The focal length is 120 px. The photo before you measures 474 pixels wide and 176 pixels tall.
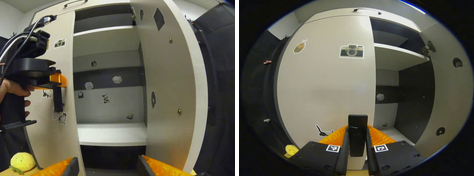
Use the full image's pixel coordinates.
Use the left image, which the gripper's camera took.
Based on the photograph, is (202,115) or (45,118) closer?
(202,115)

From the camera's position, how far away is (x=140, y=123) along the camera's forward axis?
579 millimetres

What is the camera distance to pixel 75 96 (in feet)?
2.161

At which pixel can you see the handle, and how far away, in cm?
(58,104), 33.3 cm

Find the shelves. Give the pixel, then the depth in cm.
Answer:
[111, 134], 44.1 cm

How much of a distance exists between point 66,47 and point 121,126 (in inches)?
18.17

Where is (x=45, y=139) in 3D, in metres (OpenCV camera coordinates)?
(-0.270, 0.212, 0.346)

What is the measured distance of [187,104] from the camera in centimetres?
10.7

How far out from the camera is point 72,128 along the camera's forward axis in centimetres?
36.8

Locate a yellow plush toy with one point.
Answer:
(22, 162)

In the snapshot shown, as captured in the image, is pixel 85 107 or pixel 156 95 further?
pixel 85 107

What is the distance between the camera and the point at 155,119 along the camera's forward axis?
0.250 meters

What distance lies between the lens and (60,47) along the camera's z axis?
1.274 feet

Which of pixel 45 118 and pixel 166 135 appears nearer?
pixel 166 135

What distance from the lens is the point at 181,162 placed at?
0.098m

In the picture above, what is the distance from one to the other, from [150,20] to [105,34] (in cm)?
28.9

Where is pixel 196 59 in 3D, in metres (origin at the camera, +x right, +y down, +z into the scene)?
(0.075, -0.033, 0.092)

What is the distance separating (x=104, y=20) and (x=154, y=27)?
0.494m

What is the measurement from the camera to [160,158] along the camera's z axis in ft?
0.590

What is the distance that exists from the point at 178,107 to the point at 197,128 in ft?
0.150
